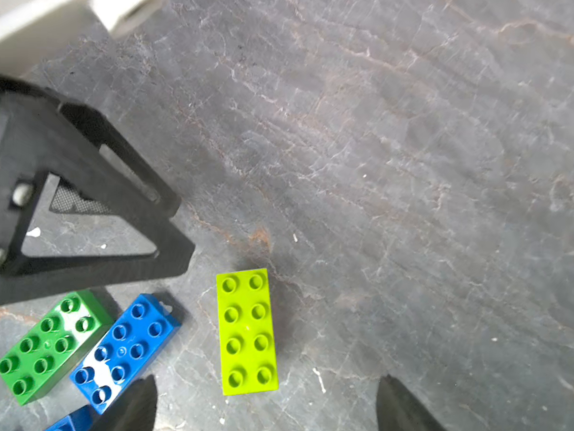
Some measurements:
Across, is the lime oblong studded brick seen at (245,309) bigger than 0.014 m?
yes
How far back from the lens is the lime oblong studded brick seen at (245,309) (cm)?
Close to 19.0 cm.
